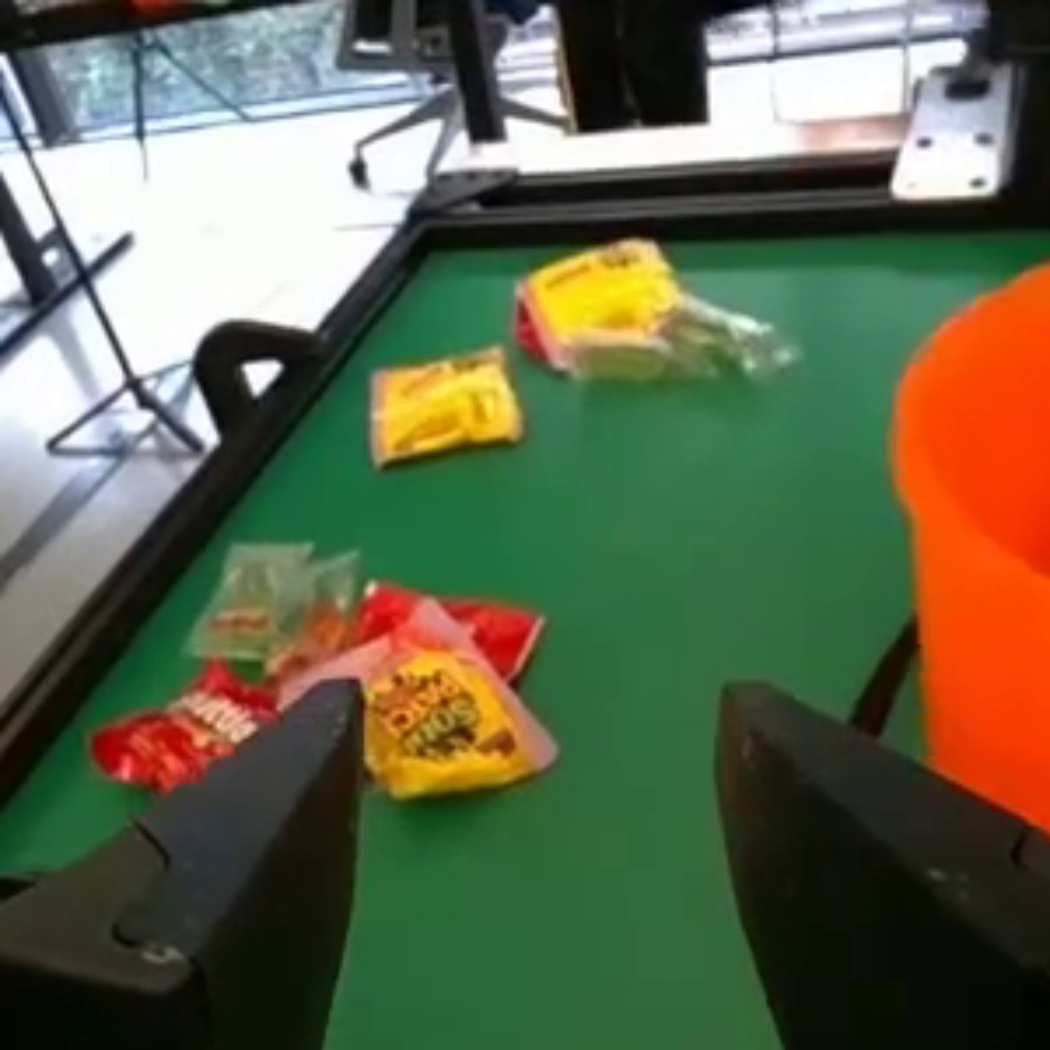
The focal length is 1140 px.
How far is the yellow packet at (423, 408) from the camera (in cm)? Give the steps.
Actual size ≈ 7.2 cm
Endpoints: (371, 417), (512, 393)
Size in pixels = sqrt((512 - 371)^2 + (417 - 393)^2) = 143 px
Distance from the camera = focal length * actual size / size in pixels = 1140 * 7.2 / 143 = 57.4 cm
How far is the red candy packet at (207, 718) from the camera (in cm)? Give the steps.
Actual size ≈ 6.4 cm
Endpoints: (111, 776), (261, 686)
Size in pixels = sqrt((261 - 111)^2 + (776 - 686)^2) = 175 px
Distance from the camera = focal length * actual size / size in pixels = 1140 * 6.4 / 175 = 41.7 cm
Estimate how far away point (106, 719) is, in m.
0.456
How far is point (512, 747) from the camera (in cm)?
38.9
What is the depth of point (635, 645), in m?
0.422
